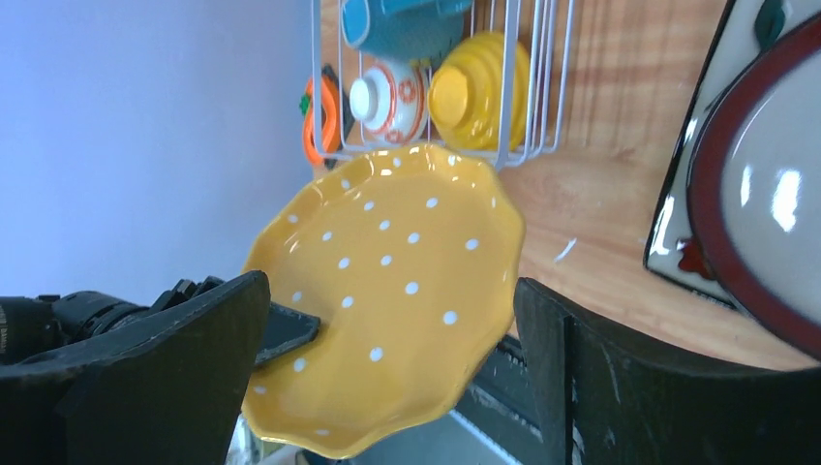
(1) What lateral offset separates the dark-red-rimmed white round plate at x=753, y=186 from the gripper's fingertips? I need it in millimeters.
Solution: Right: 220 mm
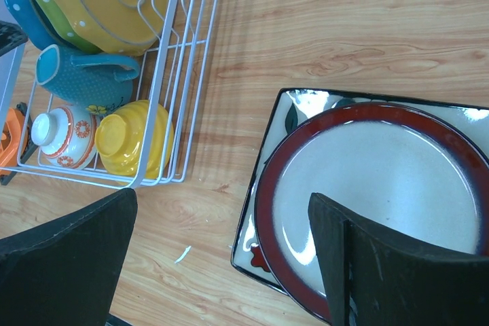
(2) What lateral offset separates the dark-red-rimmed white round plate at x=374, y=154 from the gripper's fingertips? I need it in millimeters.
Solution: Right: 139 mm
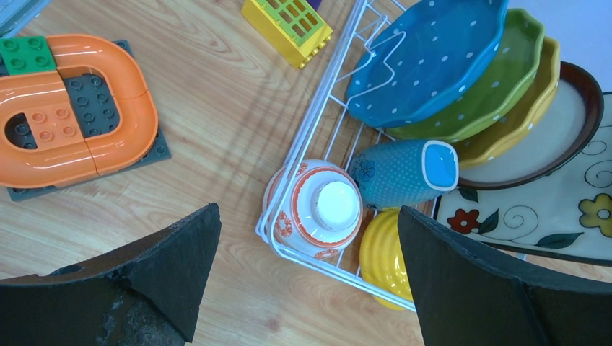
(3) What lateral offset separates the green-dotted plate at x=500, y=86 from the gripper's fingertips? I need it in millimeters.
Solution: Right: 191 mm
